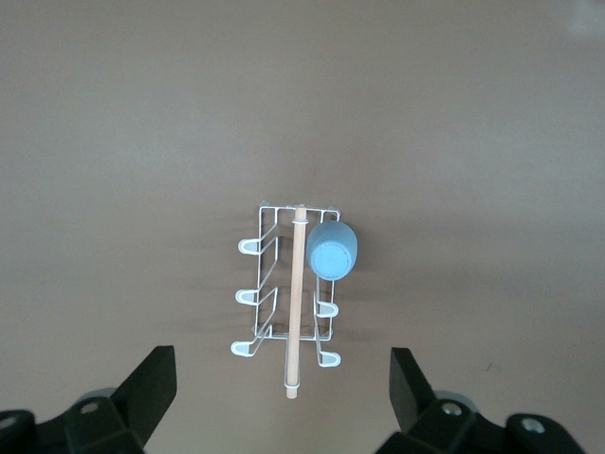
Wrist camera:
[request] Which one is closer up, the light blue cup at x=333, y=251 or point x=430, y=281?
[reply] The light blue cup at x=333, y=251
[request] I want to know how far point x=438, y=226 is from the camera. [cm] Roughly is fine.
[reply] 63 cm
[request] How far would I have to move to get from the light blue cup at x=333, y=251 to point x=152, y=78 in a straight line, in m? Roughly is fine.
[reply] 0.41 m
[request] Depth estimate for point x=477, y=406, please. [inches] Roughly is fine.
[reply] 26 in
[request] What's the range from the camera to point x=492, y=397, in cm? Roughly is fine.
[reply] 67 cm
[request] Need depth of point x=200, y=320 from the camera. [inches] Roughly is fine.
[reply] 25 in
